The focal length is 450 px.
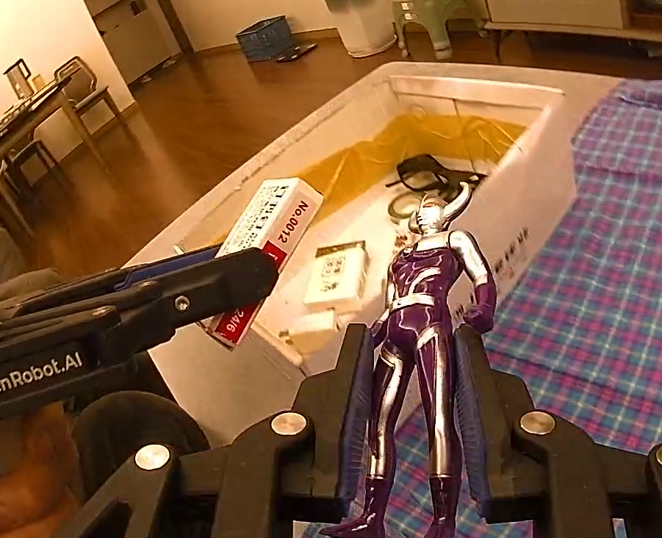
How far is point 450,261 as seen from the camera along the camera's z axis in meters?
0.124

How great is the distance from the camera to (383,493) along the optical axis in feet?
0.326

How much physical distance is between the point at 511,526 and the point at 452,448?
0.186 meters

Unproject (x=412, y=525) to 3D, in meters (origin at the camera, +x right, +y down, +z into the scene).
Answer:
(0.042, 0.159, 0.243)

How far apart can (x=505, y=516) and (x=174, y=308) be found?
117 millimetres

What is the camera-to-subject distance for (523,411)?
0.259ft

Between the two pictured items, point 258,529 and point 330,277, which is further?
point 330,277

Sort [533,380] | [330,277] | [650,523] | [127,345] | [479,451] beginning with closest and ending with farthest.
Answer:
[650,523] → [479,451] → [127,345] → [533,380] → [330,277]

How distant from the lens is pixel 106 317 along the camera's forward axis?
127mm

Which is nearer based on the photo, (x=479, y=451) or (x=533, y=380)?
(x=479, y=451)

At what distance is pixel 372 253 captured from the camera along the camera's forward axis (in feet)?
1.402

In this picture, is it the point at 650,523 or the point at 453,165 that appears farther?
the point at 453,165

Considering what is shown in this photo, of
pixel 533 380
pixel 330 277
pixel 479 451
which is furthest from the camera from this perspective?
pixel 330 277

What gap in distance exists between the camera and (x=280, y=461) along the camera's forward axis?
0.074 m

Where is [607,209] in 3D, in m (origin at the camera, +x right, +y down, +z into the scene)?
(0.264, -0.053, 0.374)

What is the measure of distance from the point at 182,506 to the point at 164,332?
0.080 metres

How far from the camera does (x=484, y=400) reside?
84 mm

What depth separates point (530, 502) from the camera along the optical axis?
6.2 cm

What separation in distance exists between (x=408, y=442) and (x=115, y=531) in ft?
0.829

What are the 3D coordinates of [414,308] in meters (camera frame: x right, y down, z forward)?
(0.022, 0.011, 0.118)

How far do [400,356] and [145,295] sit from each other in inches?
3.24

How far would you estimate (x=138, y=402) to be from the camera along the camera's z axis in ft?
1.126
